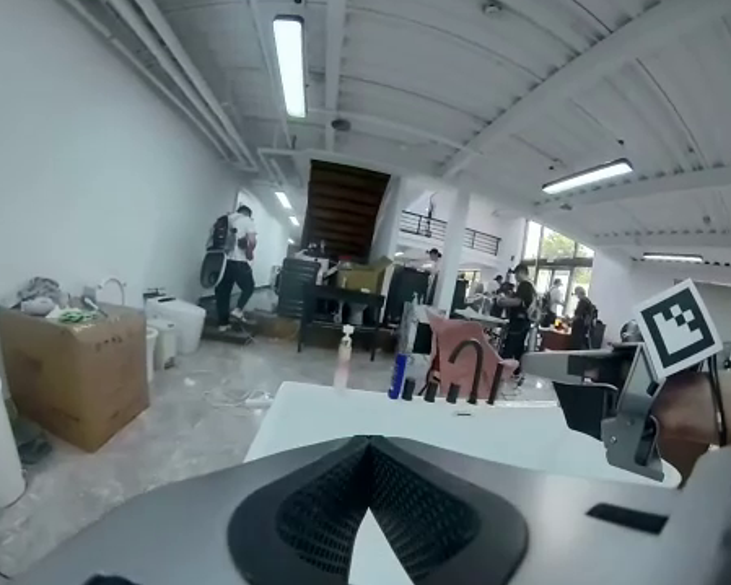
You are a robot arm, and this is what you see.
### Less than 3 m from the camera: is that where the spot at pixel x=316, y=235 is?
no

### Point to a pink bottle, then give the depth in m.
x=342, y=362, 0.86 m

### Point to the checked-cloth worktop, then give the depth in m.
no checked-cloth worktop visible

